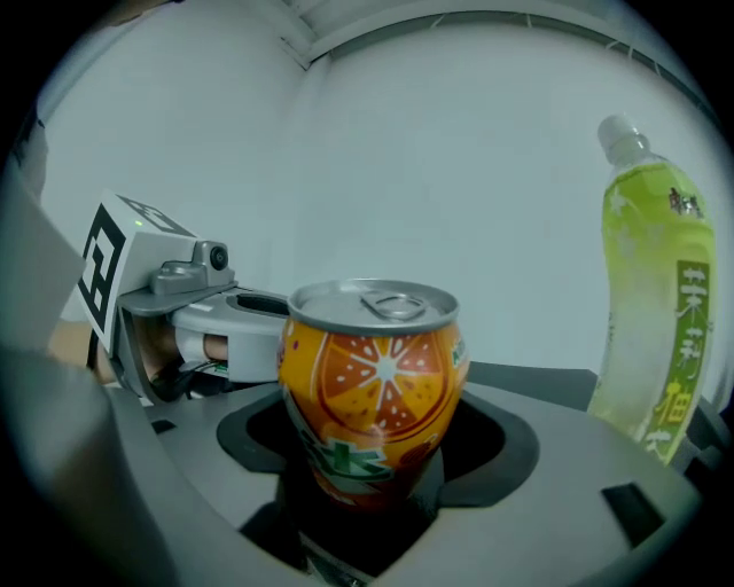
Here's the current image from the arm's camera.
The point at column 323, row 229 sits 534mm from the camera.
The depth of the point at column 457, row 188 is 364mm.
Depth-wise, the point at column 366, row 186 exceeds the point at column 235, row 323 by 400mm.
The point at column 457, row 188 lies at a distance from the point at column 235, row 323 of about 490mm.
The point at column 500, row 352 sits 320mm from the camera.
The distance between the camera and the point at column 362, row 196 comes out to 475mm.
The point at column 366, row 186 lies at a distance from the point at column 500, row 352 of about 564mm.
